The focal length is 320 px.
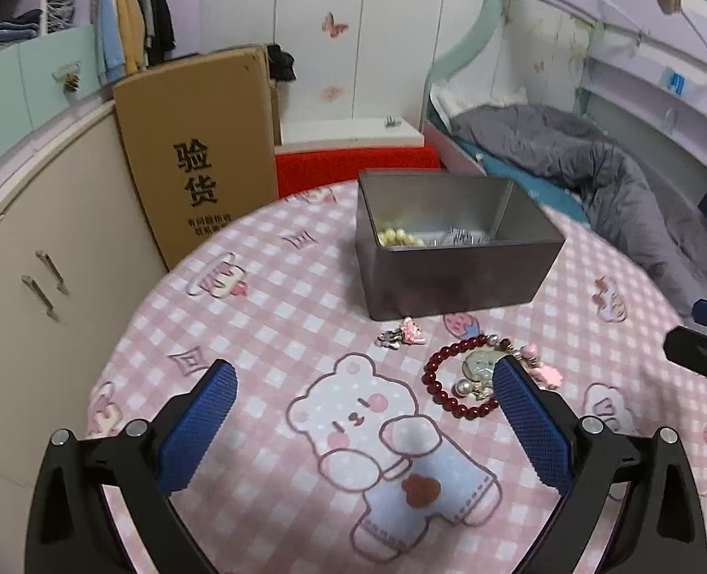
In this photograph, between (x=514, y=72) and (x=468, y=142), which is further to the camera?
(x=514, y=72)

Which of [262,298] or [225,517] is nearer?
[225,517]

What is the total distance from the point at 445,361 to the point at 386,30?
154.7 cm

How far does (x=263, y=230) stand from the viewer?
0.288 metres

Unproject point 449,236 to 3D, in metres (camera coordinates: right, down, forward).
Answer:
(0.090, -0.047, 0.286)

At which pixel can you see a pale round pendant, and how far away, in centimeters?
(482,365), 19.3 centimeters

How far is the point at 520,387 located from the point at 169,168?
0.968 meters

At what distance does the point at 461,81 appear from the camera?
1338 mm

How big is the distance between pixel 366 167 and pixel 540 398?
1.326 m

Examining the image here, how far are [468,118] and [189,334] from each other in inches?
54.96

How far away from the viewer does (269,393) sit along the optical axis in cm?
18.3

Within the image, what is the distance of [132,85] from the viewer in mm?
544

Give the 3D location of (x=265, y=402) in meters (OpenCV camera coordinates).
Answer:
(-0.053, 0.071, 0.179)

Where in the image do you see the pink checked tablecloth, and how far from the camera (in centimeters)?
(271, 314), 22.4 centimeters

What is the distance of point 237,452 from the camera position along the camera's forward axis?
15.5cm

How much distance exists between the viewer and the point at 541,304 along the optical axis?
0.237 meters

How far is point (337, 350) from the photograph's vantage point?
0.207 meters

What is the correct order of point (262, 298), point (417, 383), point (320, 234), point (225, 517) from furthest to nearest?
point (320, 234) > point (262, 298) > point (417, 383) > point (225, 517)

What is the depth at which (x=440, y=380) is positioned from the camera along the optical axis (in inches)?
7.58
